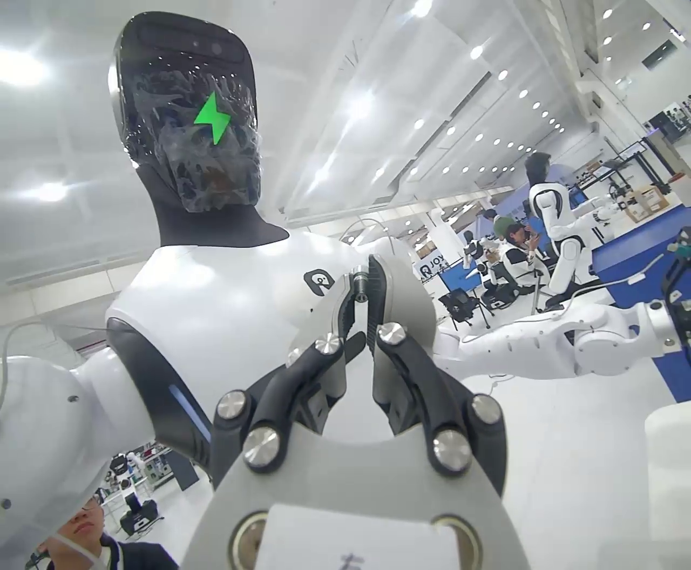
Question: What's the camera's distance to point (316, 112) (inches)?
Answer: 135.1 inches

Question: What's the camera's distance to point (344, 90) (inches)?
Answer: 132.2 inches

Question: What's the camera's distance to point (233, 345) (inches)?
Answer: 8.6 inches

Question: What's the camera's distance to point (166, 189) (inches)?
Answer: 11.9 inches

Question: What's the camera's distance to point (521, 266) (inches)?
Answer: 127.7 inches

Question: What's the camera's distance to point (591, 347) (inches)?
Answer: 14.9 inches

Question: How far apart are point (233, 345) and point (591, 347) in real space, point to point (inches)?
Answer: 19.6 inches

